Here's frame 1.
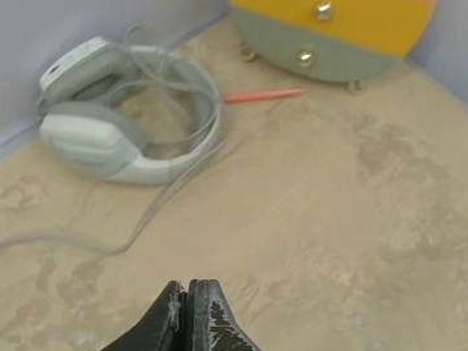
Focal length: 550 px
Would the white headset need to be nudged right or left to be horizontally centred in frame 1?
right
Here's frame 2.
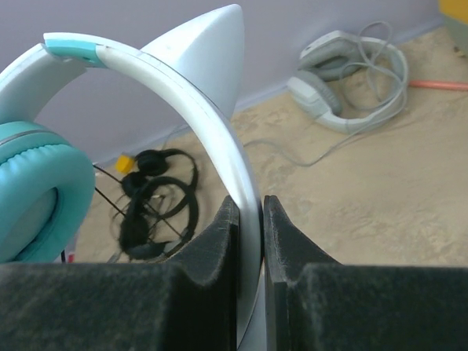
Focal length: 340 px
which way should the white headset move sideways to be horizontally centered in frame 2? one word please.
left
